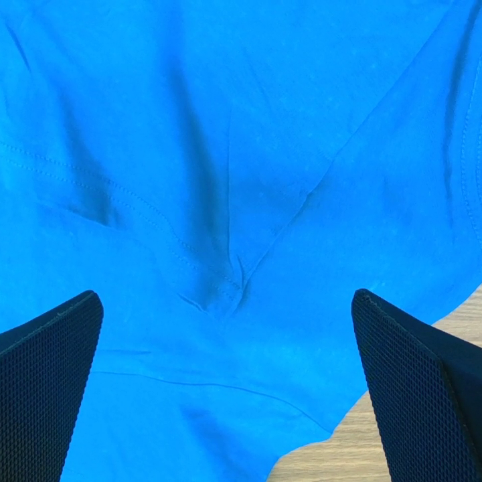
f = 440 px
[request] Given the gripper's current pointing direction, how far ahead of the fingertips is the teal-blue t-shirt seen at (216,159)? A rough figure will do. Spell it out.
[reply] Nine centimetres
